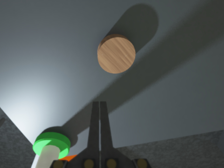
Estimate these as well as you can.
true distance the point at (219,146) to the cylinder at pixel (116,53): 103.9 inches
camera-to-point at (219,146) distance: 82.6 inches
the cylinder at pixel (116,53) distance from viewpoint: 7.9 inches
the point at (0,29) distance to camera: 7.2 inches
